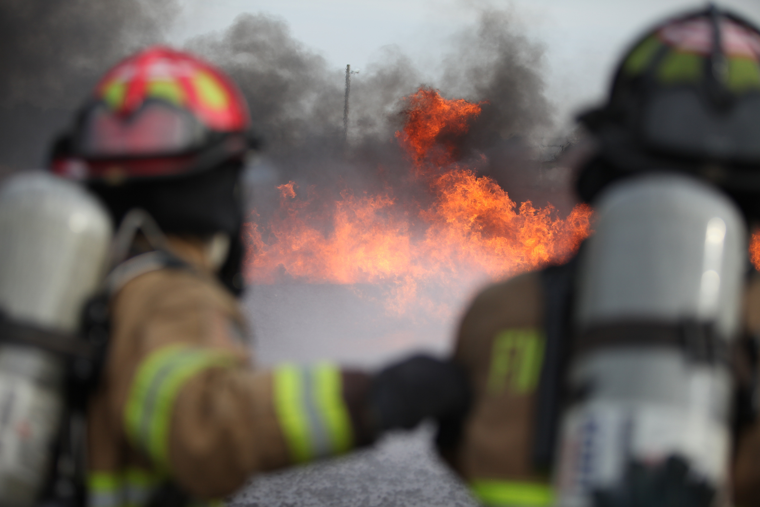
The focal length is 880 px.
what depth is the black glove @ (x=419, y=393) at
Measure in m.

1.32 m

